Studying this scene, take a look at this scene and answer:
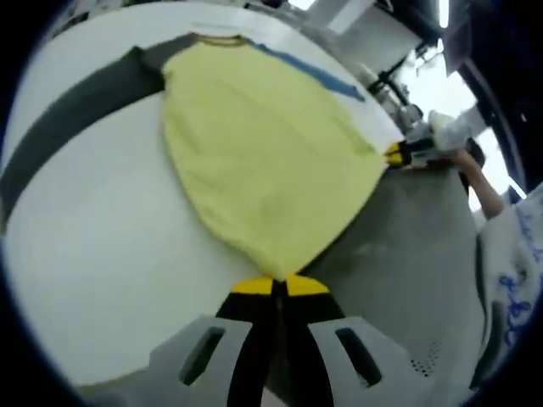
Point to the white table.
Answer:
(93, 271)

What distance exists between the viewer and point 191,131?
0.140m

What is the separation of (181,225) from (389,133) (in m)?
0.649

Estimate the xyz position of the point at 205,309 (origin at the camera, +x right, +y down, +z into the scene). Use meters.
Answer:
(-0.050, 0.076, 0.101)

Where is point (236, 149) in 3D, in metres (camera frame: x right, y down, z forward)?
(-0.037, -0.044, 0.156)

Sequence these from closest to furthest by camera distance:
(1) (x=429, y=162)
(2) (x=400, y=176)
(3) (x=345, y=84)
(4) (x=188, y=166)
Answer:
(4) (x=188, y=166) < (1) (x=429, y=162) < (2) (x=400, y=176) < (3) (x=345, y=84)

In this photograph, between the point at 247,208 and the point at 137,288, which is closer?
the point at 137,288

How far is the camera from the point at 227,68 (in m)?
0.218

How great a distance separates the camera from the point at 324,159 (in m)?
0.224

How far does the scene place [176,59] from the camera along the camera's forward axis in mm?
172

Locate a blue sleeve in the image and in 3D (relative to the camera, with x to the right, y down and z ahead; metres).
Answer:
(313, 73), at (0.095, -0.336, 0.393)

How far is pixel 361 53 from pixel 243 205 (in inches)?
205.16

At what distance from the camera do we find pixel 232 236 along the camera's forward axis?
0.125 meters

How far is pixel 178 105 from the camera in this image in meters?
0.144

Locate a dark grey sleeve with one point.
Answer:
(76, 119)

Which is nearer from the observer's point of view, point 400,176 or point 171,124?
point 171,124

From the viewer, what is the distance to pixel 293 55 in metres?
0.401

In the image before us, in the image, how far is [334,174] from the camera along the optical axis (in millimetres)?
221

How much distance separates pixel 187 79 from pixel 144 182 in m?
0.145

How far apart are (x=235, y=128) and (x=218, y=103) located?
4.4cm
